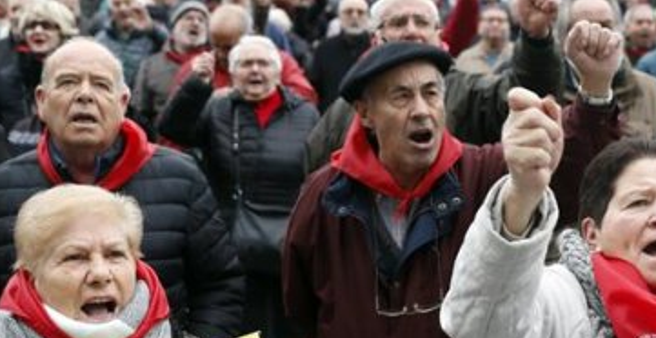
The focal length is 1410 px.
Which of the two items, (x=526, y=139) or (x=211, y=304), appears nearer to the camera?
(x=526, y=139)

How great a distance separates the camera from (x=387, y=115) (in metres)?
3.59

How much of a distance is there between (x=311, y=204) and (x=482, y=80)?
4.27 ft

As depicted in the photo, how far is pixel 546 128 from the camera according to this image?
2339mm

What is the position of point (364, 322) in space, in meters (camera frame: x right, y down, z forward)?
(0.09, 0.39, 3.53)

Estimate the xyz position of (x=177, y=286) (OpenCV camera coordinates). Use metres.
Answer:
(-0.40, 0.31, 3.78)

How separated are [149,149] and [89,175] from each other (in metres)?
0.18

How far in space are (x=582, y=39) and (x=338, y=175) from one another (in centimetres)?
77

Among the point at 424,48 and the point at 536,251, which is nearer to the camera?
the point at 536,251

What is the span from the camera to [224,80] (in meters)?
7.38

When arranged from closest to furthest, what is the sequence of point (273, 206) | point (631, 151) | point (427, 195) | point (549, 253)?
point (631, 151)
point (427, 195)
point (549, 253)
point (273, 206)

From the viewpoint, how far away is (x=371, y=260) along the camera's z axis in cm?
355

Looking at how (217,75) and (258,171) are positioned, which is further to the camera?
(217,75)

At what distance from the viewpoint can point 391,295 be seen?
3507mm

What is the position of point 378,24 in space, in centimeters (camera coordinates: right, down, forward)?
(19, -54, 526)

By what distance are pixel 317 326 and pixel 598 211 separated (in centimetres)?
121

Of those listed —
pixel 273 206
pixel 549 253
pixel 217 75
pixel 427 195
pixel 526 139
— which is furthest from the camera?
pixel 217 75

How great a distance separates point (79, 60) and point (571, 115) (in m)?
1.35

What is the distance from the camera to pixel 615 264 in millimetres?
2641

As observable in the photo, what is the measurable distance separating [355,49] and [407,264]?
240 inches

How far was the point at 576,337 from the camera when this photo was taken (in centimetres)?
262

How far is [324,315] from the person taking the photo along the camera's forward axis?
368 cm

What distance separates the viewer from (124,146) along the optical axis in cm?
387
